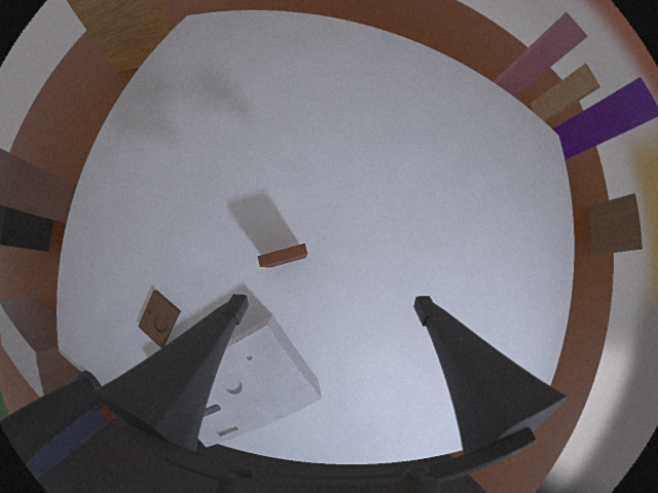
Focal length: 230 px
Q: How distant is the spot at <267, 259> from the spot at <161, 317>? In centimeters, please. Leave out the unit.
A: 22.8
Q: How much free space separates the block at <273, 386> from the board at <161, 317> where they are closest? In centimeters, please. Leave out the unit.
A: 4.2
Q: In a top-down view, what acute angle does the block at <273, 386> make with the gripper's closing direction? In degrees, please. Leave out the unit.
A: 32
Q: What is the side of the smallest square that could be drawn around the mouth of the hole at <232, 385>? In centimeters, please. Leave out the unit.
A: 2.7
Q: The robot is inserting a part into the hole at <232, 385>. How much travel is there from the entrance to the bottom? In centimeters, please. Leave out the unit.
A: 0.6
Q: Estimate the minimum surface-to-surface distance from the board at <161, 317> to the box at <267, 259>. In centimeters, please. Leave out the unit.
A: 16.3
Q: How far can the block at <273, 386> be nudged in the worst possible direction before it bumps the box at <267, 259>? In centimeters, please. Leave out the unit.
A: 6.8
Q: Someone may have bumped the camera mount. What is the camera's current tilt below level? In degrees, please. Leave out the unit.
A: 81
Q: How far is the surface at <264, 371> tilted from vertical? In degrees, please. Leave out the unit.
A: 90
